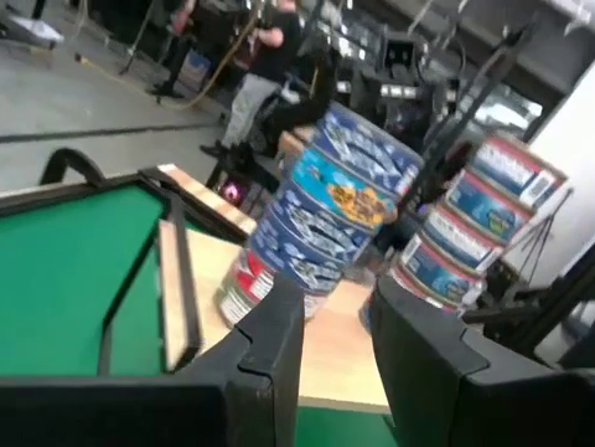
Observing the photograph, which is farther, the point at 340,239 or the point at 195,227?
the point at 195,227

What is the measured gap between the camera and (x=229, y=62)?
427.0 centimetres

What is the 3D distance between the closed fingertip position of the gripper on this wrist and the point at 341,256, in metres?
0.198

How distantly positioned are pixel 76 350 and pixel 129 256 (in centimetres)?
19.2

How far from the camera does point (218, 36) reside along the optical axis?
404.1 centimetres

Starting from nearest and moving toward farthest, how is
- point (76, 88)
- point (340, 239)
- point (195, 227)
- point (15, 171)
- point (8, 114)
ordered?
point (340, 239) < point (195, 227) < point (15, 171) < point (8, 114) < point (76, 88)

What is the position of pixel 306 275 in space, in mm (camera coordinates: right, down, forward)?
(7, 39, 304)

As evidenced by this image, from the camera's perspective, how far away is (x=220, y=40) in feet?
13.308

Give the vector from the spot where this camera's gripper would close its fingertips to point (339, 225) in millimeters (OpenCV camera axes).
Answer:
(20, -19, 181)

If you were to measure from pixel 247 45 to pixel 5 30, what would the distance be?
6.885 ft

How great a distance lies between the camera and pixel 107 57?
4576 millimetres

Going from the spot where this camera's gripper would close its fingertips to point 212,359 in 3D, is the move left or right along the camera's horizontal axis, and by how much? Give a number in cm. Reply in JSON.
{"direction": "left", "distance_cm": 2.3}

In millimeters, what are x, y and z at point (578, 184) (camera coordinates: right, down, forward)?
(3276, -455, 4636)

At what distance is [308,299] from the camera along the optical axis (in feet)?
1.038

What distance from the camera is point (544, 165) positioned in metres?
0.362

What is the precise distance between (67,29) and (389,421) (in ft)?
18.006

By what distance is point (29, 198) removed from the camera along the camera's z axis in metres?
0.542

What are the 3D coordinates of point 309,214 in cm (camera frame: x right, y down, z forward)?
(0.9, -0.7, 29.2)

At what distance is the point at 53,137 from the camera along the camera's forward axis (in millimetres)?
2505

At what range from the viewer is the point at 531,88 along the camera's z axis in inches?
188.73

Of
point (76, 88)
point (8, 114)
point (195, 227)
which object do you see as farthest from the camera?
point (76, 88)

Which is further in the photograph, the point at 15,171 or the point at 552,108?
the point at 552,108

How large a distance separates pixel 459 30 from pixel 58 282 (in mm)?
5393

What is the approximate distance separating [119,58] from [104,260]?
504.6cm

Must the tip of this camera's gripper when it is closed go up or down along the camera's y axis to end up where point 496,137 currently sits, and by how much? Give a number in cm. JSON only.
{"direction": "up", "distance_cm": 10.4}

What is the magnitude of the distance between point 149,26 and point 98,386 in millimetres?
5651

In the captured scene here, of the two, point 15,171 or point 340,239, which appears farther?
point 15,171
